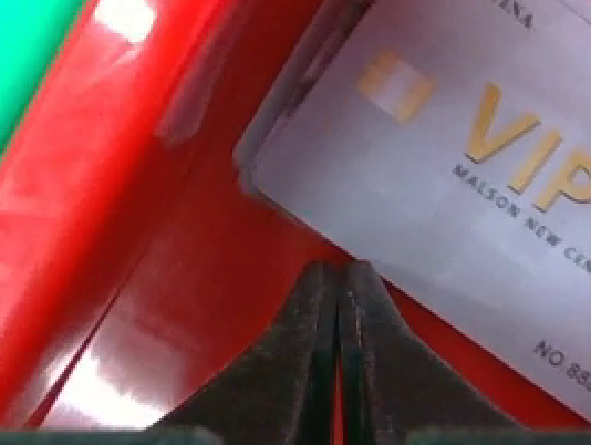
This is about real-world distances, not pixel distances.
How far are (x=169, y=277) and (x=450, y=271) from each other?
0.048 meters

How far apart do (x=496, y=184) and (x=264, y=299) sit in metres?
0.044

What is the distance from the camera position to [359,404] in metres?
0.087

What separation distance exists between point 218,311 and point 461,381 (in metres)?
0.068

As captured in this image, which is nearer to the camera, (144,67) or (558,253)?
(144,67)

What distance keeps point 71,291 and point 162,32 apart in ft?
0.091

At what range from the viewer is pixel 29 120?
7.8cm

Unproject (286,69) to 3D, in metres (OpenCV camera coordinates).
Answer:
(-0.001, -0.025, 0.141)

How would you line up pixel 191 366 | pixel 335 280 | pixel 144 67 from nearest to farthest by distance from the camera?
pixel 144 67 → pixel 335 280 → pixel 191 366

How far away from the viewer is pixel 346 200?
0.146 m

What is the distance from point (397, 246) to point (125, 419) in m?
0.057

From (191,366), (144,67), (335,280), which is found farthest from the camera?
(191,366)

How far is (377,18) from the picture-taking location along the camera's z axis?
0.139m

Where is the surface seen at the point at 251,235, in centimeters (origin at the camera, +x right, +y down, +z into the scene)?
(-0.7, 0.2, 14.9)

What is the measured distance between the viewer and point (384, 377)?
9.3 cm

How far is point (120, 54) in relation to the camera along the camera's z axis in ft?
0.252

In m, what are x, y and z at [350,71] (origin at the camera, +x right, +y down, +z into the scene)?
(0.009, -0.025, 0.141)

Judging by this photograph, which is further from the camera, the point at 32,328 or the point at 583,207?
the point at 583,207

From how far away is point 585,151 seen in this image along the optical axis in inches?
5.61

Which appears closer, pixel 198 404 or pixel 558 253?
pixel 198 404

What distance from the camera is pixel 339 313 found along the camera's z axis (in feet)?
0.393

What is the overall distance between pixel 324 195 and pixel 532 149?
36mm

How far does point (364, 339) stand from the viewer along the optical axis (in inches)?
4.13
